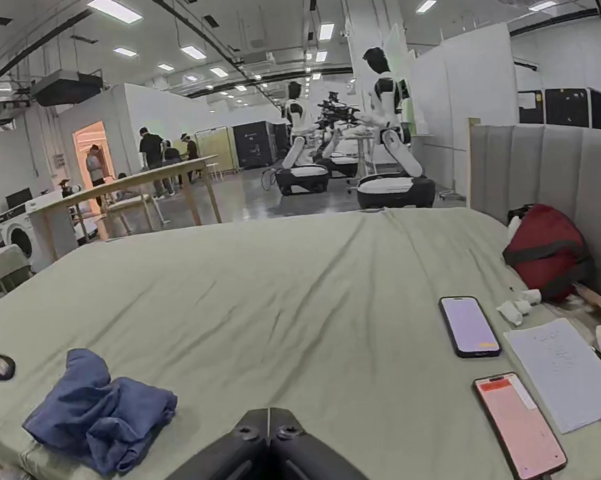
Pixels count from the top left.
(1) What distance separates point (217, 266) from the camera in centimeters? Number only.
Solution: 81
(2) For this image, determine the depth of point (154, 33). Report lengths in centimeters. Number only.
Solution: 600
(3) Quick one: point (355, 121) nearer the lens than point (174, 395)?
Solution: no
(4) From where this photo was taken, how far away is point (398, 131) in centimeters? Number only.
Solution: 249
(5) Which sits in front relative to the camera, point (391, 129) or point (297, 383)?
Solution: point (297, 383)
